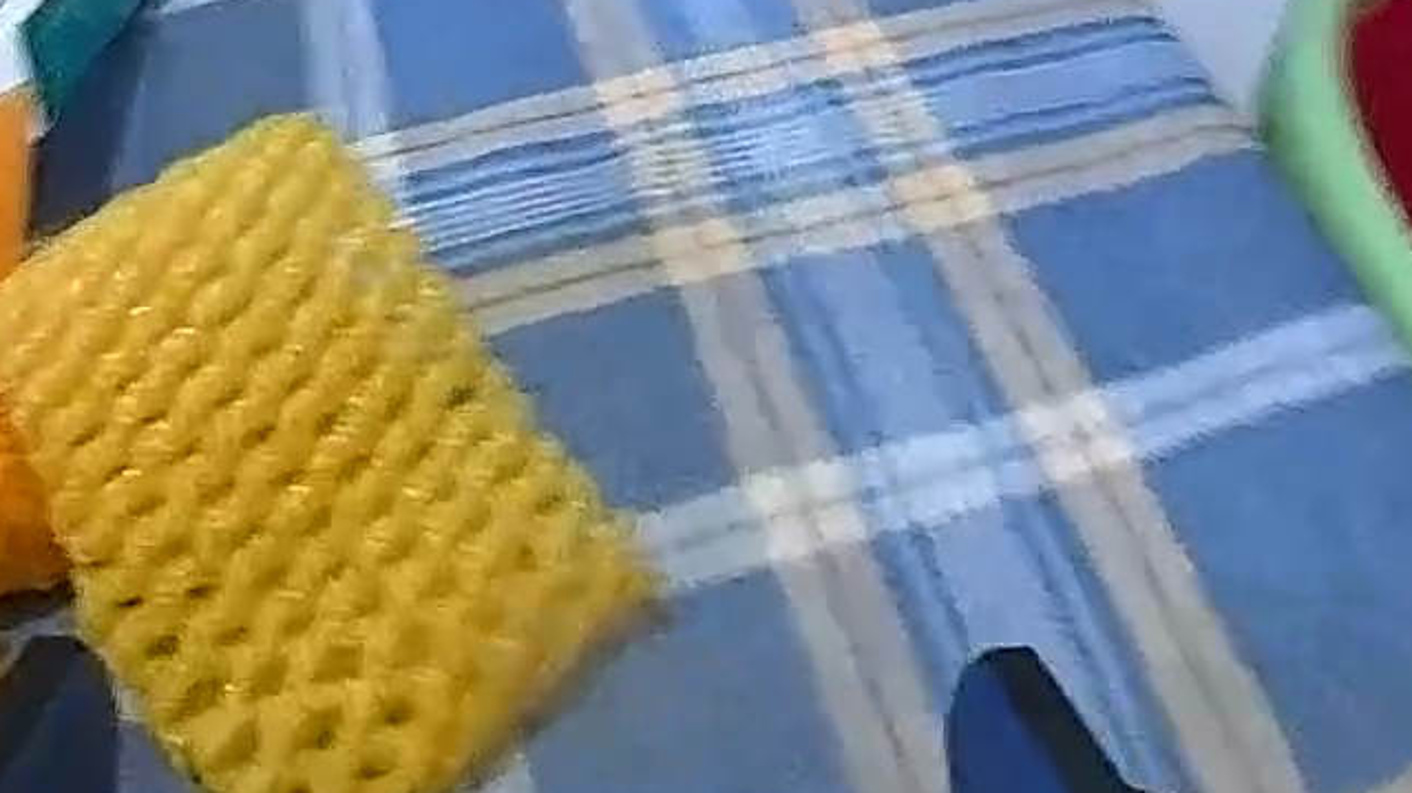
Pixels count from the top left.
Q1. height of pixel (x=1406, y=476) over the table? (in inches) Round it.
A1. 0

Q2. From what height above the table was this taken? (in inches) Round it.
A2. 6

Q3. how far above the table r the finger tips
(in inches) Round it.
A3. 1

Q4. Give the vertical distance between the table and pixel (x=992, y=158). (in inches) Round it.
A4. 0

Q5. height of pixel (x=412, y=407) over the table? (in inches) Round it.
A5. 1

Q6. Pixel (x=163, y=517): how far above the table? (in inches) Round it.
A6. 1

